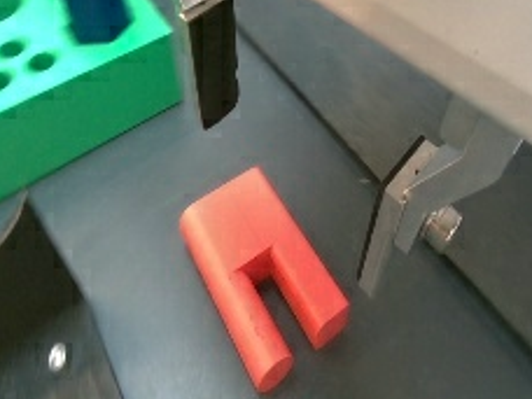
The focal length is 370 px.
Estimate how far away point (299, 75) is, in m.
0.322
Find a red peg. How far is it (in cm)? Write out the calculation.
Location: (241, 234)
Opposite edges: (218, 304), (309, 248)
Apparent size = sqrt((309 - 218)^2 + (304 - 248)^2) = 107 px
Physical size ≈ 6.1 cm
Depth = focal length * physical size / apparent size = 370 * 6.1 / 107 = 21.1 cm
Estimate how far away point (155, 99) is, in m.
0.310
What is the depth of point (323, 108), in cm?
30.5
